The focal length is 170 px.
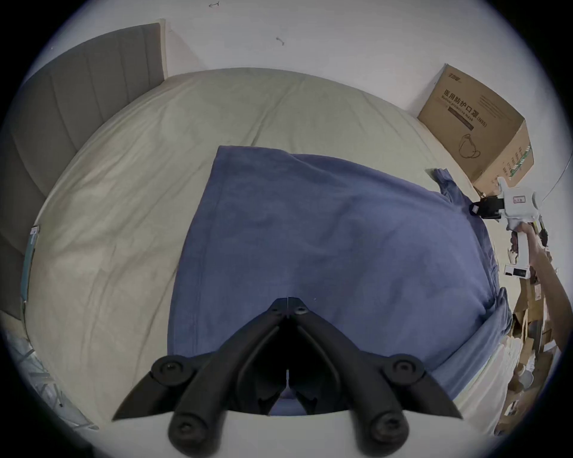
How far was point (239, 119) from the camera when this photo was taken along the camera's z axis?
0.834 ft

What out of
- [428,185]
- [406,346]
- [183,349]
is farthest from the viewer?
[428,185]

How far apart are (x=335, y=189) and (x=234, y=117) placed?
22.7cm

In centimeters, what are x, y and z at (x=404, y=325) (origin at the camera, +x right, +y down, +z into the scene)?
(12.3, 10.0, 13.1)

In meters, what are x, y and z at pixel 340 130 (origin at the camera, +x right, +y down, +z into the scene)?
(0.108, -0.198, 0.291)

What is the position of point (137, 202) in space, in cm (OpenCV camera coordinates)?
(-17.5, -3.2, 14.7)

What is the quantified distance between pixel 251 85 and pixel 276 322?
1.870 feet

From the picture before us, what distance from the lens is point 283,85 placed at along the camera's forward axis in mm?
407

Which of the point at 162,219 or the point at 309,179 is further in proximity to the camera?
the point at 309,179

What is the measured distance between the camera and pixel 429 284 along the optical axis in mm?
158

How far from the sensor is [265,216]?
0.539 ft

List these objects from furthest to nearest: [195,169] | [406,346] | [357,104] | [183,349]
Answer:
[357,104], [195,169], [406,346], [183,349]

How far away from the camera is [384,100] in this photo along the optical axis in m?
0.68

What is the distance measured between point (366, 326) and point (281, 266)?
0.10 meters

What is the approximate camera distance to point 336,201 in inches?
7.33

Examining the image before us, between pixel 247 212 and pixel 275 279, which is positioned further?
pixel 247 212

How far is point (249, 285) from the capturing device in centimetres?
13.1

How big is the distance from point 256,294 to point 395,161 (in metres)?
0.34

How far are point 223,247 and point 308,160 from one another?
0.15 m

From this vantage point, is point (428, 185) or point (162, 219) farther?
point (428, 185)

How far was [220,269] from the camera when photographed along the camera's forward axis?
0.13m

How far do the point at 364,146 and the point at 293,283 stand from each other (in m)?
0.28

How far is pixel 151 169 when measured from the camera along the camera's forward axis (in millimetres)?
173
